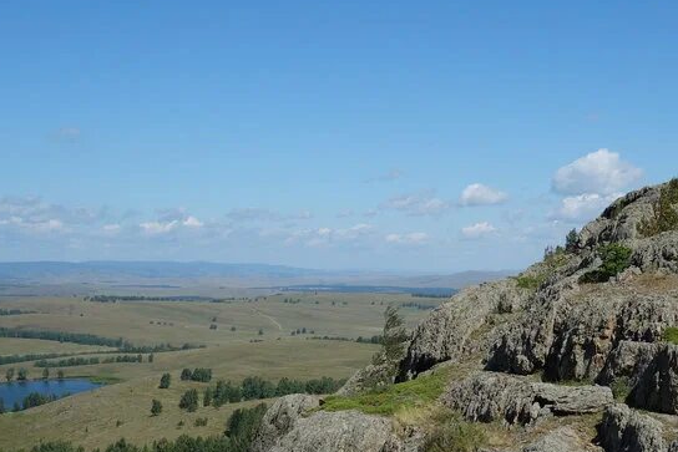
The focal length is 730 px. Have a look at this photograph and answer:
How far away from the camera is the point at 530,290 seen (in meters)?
38.7

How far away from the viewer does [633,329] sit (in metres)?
27.3

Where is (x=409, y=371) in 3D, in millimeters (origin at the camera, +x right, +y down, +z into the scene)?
(3578, 7346, 36162)

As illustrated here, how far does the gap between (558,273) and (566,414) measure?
1579 centimetres

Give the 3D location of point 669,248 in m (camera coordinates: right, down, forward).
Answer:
(15.68, 1.05, 32.98)

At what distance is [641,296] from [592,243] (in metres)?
14.9

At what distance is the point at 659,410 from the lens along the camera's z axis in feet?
75.7

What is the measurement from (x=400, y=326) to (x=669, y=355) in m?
30.6

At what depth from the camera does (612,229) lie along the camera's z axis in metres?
41.2

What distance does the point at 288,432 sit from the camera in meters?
27.3

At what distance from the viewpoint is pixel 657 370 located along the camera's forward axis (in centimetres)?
2351

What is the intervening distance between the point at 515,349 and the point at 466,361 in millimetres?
3768

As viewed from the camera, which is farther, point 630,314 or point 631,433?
point 630,314

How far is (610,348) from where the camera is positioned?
2731 cm

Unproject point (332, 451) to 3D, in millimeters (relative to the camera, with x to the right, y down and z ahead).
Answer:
(-186, 7724, 24775)

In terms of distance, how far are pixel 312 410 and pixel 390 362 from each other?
381 inches

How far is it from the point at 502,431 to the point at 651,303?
863 cm

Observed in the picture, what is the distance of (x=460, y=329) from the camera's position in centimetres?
3522

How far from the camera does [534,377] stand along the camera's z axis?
28.2 metres
